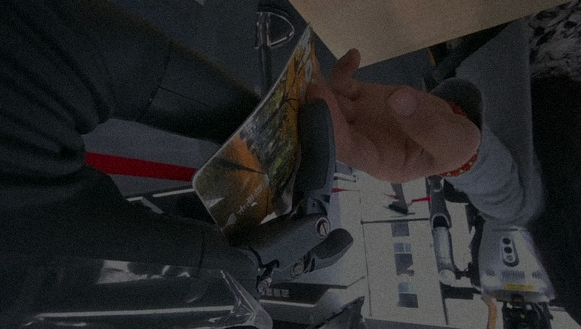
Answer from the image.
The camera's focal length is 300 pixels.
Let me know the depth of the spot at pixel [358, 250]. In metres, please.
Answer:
5.90 m
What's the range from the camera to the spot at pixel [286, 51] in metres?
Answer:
1.83 m
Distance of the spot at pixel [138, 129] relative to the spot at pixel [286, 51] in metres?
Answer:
2.18 m
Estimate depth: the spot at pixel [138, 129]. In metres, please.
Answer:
3.24 m
